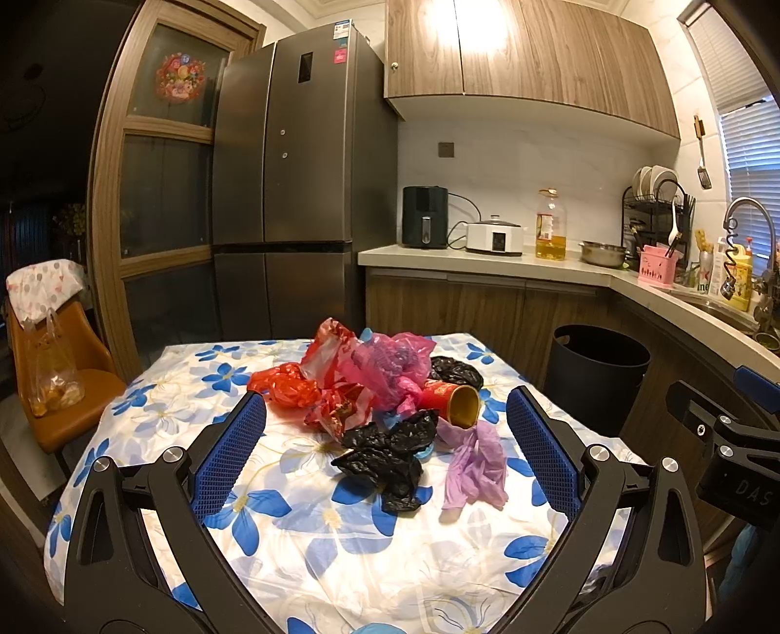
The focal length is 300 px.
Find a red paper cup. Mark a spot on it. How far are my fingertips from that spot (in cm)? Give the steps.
Where the fingertips would meet: at (385, 387), depth ≈ 13.1 cm
Red paper cup: at (451, 403), depth ≈ 34.9 cm
Forward = object depth - fingertip depth = 34.9 - 13.1 = 21.8 cm
Right of the fingertips ≈ 8.1 cm
Down from the fingertips ≈ 8.0 cm
Distance = √(forward² + right² + down²) = √(21.8² + 8.1² + 8.0²) = 24.6 cm
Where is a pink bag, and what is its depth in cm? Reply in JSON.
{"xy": [390, 366], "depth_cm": 35.1}
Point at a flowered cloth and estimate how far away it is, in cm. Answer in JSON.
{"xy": [302, 551], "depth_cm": 18.5}
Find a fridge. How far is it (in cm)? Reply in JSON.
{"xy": [287, 170], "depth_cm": 98.7}
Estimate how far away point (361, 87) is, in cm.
93.4
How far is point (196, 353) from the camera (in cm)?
54.8
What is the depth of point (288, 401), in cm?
36.3
